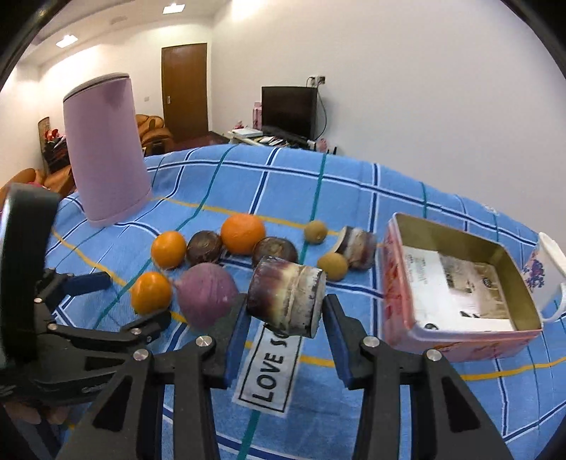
### please estimate depth for the purple-and-white sugarcane chunk at pixel (286, 295)
0.097 metres

### Distance from the surface at (129, 176) to the purple-and-white sugarcane chunk at pixel (286, 295)?
0.315 metres

### How far does the camera sit from the pink tin box at pixel (456, 283)?
0.199 metres

### Of the surface at (315, 107) and the surface at (163, 333), which is a longer way from the camera?
the surface at (315, 107)

